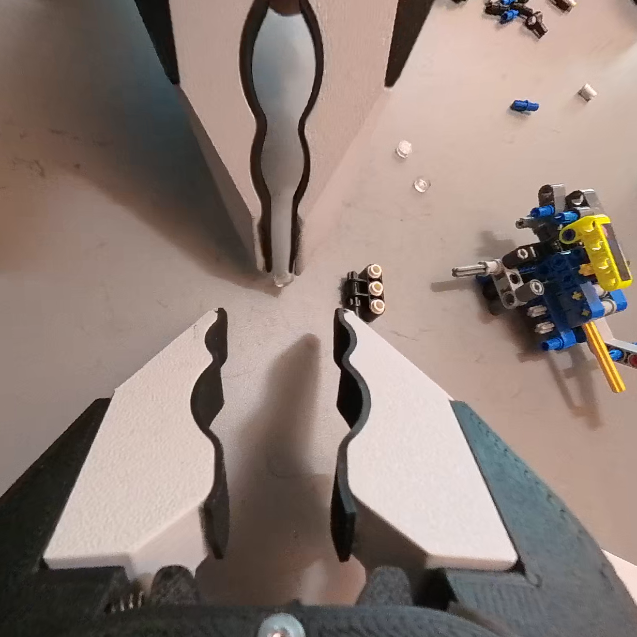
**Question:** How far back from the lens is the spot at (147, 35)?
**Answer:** Depth: 19.1 cm.

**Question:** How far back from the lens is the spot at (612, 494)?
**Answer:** Depth: 19.3 cm.

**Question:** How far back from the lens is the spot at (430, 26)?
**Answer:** Depth: 27.5 cm.

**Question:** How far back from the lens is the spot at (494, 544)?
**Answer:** Depth: 6.4 cm.

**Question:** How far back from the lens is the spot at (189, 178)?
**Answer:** Depth: 17.2 cm.

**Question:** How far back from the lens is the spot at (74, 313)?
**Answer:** Depth: 13.5 cm.

